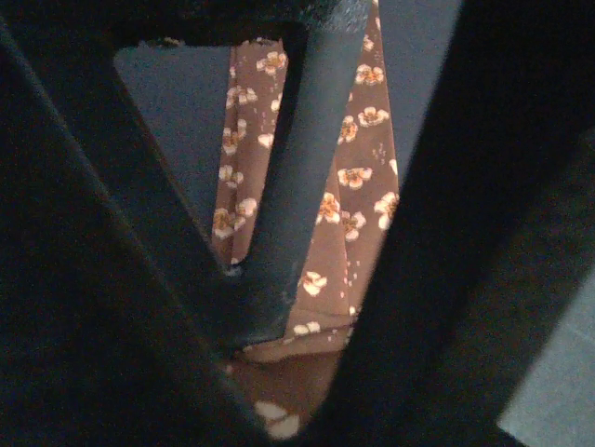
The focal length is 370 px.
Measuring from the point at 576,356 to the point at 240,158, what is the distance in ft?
0.368

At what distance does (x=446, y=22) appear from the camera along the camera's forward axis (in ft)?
0.529

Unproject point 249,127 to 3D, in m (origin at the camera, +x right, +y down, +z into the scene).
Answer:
(-0.016, -0.033, 0.122)

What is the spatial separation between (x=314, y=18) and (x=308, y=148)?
2.2cm

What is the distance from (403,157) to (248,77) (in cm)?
6.3

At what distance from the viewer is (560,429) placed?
9.1cm

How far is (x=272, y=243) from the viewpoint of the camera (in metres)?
0.064

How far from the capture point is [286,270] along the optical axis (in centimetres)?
6.8

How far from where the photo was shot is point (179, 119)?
13.0 centimetres

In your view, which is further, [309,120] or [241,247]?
[241,247]

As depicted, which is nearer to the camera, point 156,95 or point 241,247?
point 241,247

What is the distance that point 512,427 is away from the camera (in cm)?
9.0

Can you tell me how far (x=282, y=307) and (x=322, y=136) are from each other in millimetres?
33

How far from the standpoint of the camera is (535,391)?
0.094m

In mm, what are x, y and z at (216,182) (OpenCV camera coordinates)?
(-26, -14, 117)

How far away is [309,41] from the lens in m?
0.061

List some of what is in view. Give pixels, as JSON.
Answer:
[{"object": "tie", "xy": [363, 186]}]

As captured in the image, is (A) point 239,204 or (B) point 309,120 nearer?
(B) point 309,120
